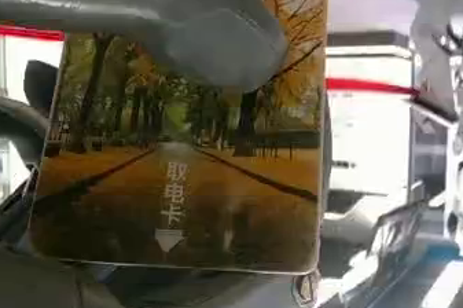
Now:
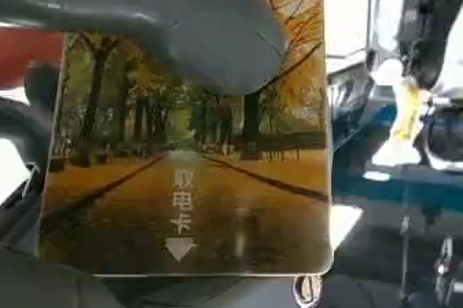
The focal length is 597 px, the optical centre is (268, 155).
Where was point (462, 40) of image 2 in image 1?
out of view
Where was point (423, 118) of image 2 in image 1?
out of view
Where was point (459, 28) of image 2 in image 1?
out of view
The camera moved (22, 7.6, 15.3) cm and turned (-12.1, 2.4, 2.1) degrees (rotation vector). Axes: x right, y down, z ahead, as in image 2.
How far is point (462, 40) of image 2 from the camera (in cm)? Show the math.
Same point in image 1: out of view, so can't triangulate
Depth by eye ≈ 184.1 cm
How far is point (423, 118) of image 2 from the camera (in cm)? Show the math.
Same point in image 1: out of view, so can't triangulate
Depth by eye ≈ 202.9 cm
